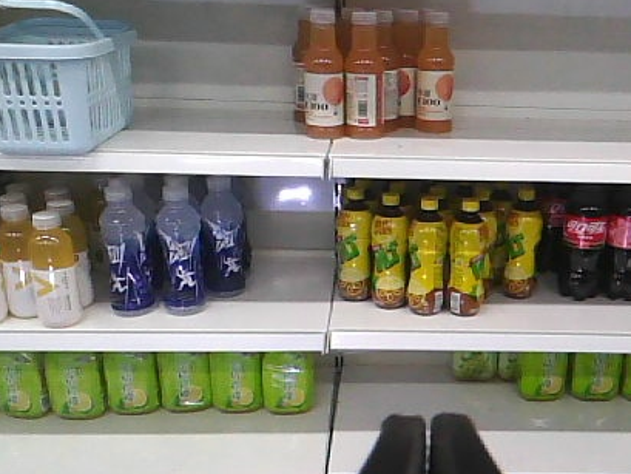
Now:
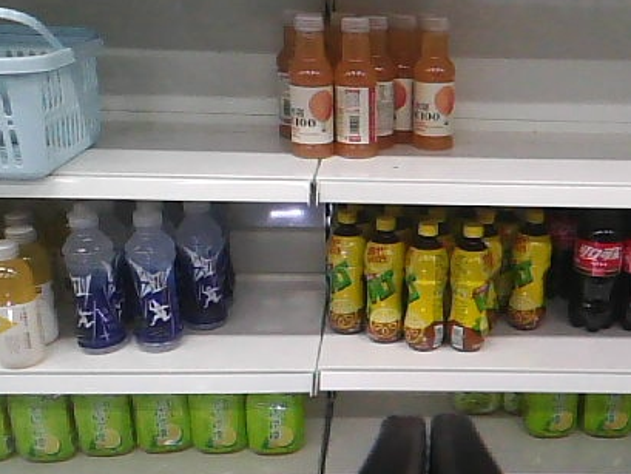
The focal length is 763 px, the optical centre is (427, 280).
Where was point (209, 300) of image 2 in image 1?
[229, 269]
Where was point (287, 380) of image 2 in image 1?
[301, 340]
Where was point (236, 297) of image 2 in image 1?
[253, 269]
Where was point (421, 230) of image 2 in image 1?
[423, 205]
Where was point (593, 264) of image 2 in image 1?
[579, 238]
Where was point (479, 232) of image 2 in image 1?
[475, 206]
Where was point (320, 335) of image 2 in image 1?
[330, 302]
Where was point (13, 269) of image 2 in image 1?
[55, 237]
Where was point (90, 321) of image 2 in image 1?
[123, 286]
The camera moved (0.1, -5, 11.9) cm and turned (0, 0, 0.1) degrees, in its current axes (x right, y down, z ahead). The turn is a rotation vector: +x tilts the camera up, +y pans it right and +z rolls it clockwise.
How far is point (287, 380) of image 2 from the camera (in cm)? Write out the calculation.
Same point in image 1: (301, 340)
Lens distortion: small
Without the rotation = (301, 340) rotated by (0, 0, -0.1) degrees = (301, 340)
Disparity in y = 340 - 380 = -40 px
Pixels from centre = 340 - 280 = 60 px
Depth = (focal length * move down - pixels from centre * move ahead) / disparity = (763 * (-5) - 60 * 11.9) / (-40) = (-3815 - 714) / (-40) = -4529 / (-40) = 113.2 cm
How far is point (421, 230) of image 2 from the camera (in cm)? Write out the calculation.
Same point in image 1: (423, 205)
Lens distortion: small
Without the rotation = (423, 205) rotated by (0, 0, -0.1) degrees = (423, 205)
Disparity in y = 205 - 230 = -25 px
Pixels from centre = 205 - 280 = -75 px
Depth = (focal length * move down - pixels from centre * move ahead) / disparity = (763 * (-5) - (-75) * 11.9) / (-25) = (-3815 - (-892.5)) / (-25) = -2922.5 / (-25) = 116.9 cm
